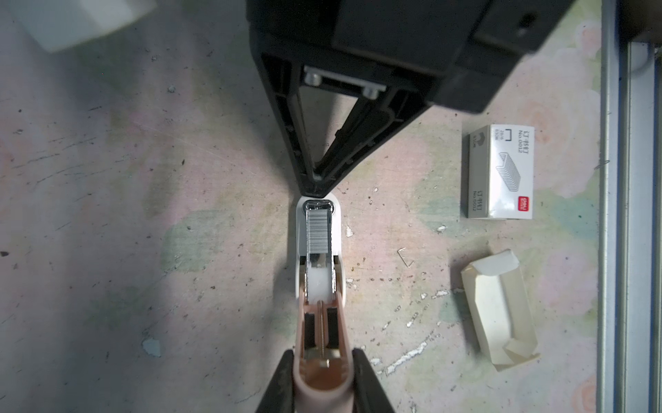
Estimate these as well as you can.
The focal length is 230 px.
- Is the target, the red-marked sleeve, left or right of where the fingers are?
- Right.
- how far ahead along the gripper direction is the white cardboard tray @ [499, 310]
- Roughly 5.4 centimetres.
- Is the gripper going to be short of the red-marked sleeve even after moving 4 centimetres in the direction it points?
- Yes.
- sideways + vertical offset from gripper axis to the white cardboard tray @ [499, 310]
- 12.3 centimetres to the right / 3.3 centimetres down.
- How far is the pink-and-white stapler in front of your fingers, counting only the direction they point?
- Roughly 4.3 centimetres.
